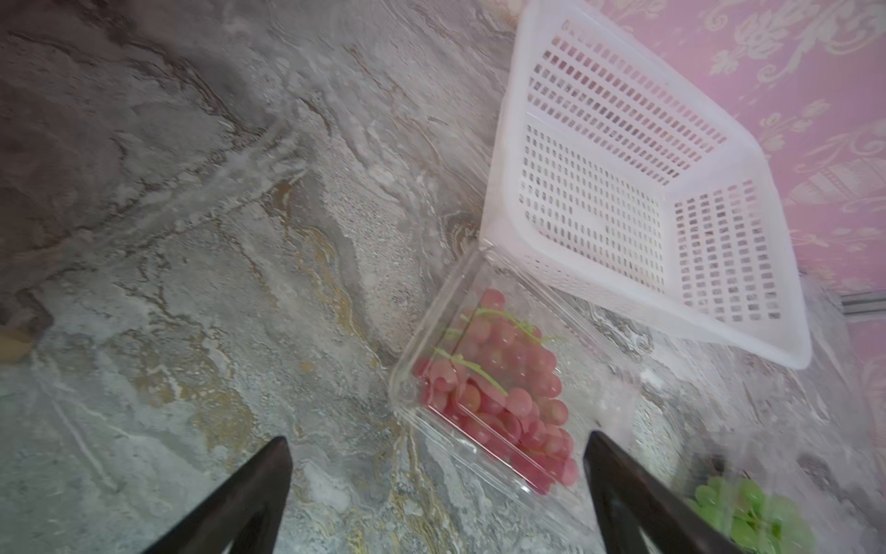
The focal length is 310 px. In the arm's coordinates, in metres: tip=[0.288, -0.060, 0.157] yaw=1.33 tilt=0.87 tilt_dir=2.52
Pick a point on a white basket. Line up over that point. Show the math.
White basket: at (635, 204)
Spot straight below the gripper: (355, 410)
Offset right in the image ≈ 0.337 m
Offset up in the image ≈ 0.224 m
Image right, in the arm's axes = (cos(yaw), sin(yaw)) = (cos(1.33), sin(1.33)) = (0.238, 0.971)
Image up, in the arm's axes = (-sin(yaw), cos(yaw)) = (-0.971, 0.238)
Move = offset right * image right + offset up * image up = 0.337 * (0.238, 0.971) + 0.224 * (-0.971, 0.238) = (-0.137, 0.381) m
Goal = tip + move = (0.288, -0.060) + (-0.137, 0.381) = (0.151, 0.321) m
Distance to move = sqrt((-0.137)^2 + 0.381^2) = 0.405 m
Already lined up (within 0.02 m)? 0.405 >= 0.02, so no
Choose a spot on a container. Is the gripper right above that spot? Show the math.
Container: at (589, 382)
Spot straight below the gripper: (355, 410)
Offset right in the image ≈ 0.227 m
Offset up in the image ≈ 0.018 m
Image right, in the arm's axes = (cos(yaw), sin(yaw)) = (cos(1.33), sin(1.33)) = (0.238, 0.971)
Image up, in the arm's axes = (-sin(yaw), cos(yaw)) = (-0.971, 0.238)
Move = offset right * image right + offset up * image up = 0.227 * (0.238, 0.971) + 0.018 * (-0.971, 0.238) = (0.037, 0.225) m
Goal = tip + move = (0.288, -0.060) + (0.037, 0.225) = (0.325, 0.165) m
Distance to move = sqrt(0.037^2 + 0.225^2) = 0.228 m
Lined up (within 0.02 m)? 0.228 >= 0.02, so no
